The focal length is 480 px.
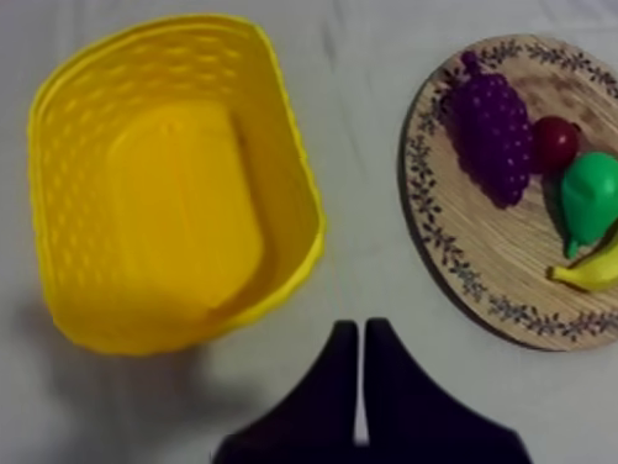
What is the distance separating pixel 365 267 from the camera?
39.9 centimetres

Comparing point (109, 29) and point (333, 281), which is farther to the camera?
point (109, 29)

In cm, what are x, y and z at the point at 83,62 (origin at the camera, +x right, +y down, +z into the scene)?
(-17.3, -12.8, 31.7)

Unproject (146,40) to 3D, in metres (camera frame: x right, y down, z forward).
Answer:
(-0.128, -0.147, 0.332)

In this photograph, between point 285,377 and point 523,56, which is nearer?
point 285,377

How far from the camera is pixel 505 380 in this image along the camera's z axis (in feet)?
1.245

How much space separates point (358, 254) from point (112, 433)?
0.873ft

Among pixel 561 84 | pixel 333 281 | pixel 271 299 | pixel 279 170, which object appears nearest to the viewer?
pixel 271 299

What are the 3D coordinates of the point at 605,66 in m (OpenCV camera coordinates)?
(0.329, -0.189, 0.437)

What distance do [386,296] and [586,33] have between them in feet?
1.303

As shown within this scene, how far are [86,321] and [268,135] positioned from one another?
196mm

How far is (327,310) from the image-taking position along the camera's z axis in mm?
390

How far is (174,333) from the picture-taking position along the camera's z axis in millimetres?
317

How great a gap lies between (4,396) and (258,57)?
37.7 centimetres

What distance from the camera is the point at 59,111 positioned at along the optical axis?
33.2cm

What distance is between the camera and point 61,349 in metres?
0.374

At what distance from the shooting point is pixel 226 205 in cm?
40.4

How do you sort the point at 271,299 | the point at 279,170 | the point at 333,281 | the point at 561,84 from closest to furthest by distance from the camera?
1. the point at 271,299
2. the point at 279,170
3. the point at 333,281
4. the point at 561,84

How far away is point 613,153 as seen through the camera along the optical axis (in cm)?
42.6

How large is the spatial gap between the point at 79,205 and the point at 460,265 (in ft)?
1.048

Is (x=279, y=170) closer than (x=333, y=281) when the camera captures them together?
Yes

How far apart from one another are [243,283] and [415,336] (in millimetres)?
150

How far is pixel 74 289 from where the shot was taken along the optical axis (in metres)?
0.314
